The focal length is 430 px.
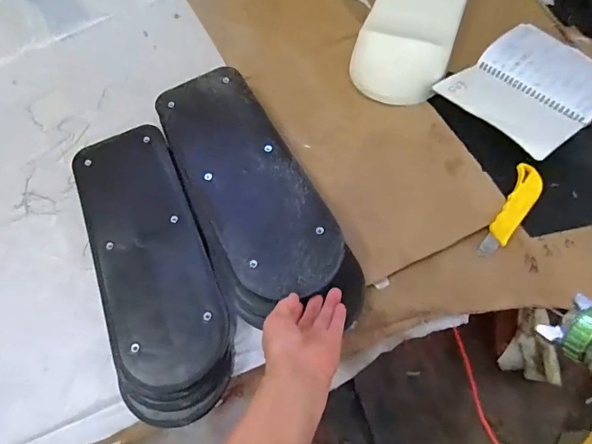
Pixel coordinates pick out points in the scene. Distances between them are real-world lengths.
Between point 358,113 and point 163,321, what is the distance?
0.46m

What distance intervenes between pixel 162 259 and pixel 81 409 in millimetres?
218

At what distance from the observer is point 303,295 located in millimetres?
542

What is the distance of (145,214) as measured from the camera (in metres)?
0.64

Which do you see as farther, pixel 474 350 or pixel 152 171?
pixel 474 350

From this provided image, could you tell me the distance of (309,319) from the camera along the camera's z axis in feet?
1.72

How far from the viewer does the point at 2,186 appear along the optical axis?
70.1cm

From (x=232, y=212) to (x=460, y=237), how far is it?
32.7cm

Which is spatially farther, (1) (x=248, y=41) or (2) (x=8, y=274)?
(1) (x=248, y=41)

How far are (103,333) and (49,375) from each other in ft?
0.30

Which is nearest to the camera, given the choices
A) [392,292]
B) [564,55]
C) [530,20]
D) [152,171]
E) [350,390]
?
[392,292]

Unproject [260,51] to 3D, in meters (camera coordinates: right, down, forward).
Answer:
(-0.068, -0.326, 0.816)

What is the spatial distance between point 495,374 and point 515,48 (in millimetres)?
806

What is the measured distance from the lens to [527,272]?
0.61 meters

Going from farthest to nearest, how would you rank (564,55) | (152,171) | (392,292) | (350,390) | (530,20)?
(350,390) → (530,20) → (564,55) → (152,171) → (392,292)

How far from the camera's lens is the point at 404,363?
3.897 ft

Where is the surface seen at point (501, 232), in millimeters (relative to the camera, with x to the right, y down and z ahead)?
(291, 15, 616)

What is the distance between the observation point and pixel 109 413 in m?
0.55

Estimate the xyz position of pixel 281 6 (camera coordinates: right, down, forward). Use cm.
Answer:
(-3.0, -43.0, 85.3)

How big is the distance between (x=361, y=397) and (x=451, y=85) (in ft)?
2.74

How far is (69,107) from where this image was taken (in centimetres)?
77.6

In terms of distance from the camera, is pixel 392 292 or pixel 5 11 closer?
pixel 392 292

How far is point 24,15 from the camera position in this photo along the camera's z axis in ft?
2.68
